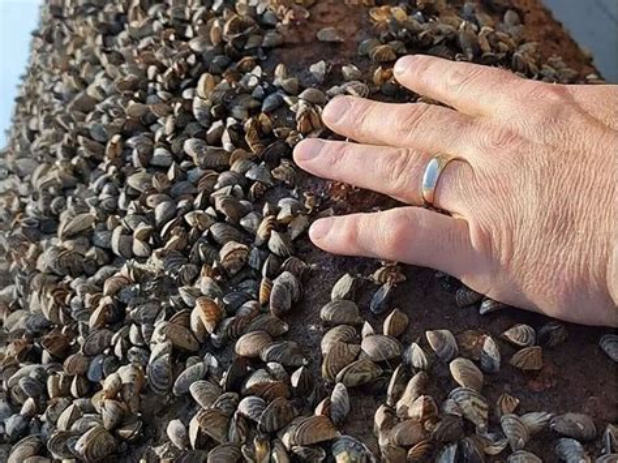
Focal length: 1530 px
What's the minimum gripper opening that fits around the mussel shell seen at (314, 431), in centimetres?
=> Roughly 1 cm.
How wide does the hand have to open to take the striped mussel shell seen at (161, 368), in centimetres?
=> Somewhere near 1 cm.
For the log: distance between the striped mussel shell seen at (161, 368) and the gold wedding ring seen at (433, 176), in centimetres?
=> approx 14 cm
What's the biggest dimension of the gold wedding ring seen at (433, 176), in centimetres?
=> 2 cm, roughly.
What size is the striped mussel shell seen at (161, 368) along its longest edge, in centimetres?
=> It measures roughly 2 cm.
